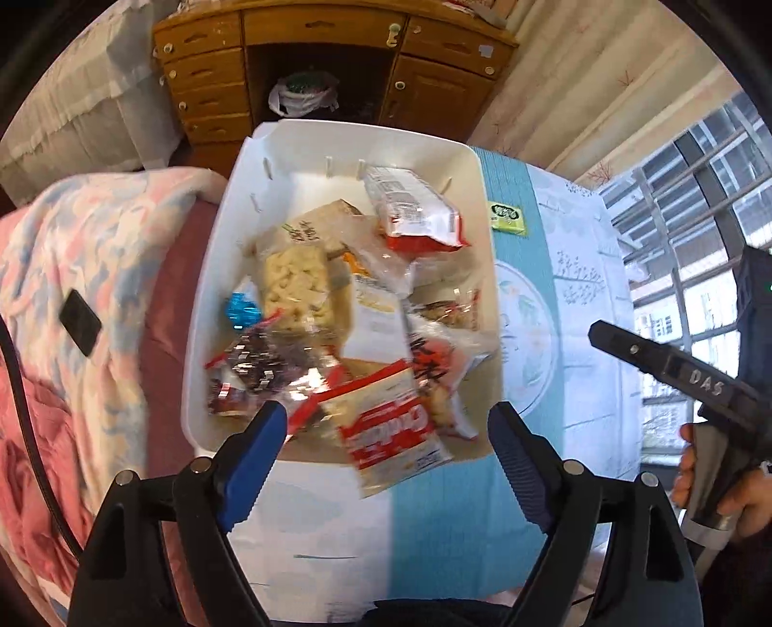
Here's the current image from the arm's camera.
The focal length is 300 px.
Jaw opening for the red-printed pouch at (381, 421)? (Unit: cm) about 5.8 centimetres
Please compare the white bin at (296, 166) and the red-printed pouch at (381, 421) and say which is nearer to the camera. the red-printed pouch
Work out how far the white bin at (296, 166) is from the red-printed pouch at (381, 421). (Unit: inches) about 11.4 inches
